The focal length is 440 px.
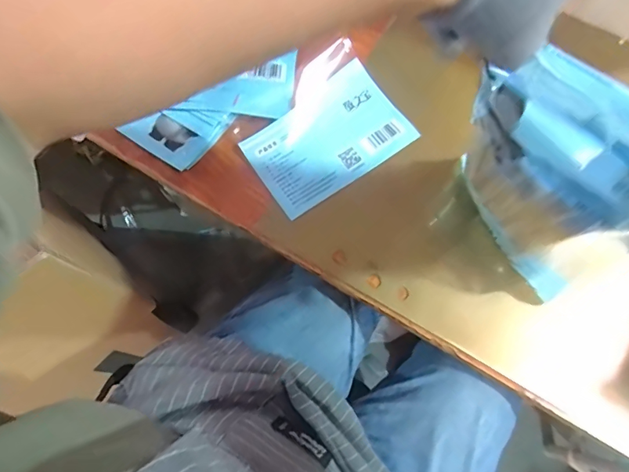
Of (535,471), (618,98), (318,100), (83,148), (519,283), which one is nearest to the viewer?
(618,98)

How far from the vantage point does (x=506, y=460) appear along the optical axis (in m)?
0.913

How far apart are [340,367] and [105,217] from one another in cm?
78.2

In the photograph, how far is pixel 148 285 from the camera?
0.993 metres

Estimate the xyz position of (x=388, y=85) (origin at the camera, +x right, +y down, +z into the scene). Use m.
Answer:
(0.102, -0.208, 0.613)

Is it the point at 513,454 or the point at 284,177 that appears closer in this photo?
the point at 284,177

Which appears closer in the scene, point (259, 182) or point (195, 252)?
point (259, 182)

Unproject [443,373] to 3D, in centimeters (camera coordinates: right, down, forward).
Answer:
(14.5, 15.4, 49.7)

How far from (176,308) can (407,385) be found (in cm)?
62.8

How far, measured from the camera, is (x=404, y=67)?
0.598 m

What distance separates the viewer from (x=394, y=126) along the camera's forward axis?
559mm

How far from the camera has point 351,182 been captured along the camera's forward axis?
53.9cm

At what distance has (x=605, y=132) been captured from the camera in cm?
28.4

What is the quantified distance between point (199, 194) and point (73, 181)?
648 mm

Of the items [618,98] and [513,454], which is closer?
[618,98]

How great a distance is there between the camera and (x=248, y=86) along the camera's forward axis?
0.548m

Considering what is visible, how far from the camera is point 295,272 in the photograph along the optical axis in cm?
56.4

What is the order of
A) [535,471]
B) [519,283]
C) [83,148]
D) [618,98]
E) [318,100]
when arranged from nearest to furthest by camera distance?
[618,98], [519,283], [318,100], [535,471], [83,148]

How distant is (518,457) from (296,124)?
0.814 meters

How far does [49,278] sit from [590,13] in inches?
29.36

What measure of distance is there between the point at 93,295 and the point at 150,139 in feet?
0.659

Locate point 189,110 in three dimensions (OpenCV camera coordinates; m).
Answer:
(-0.154, -0.155, 0.545)

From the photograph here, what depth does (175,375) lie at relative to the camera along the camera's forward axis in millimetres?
422
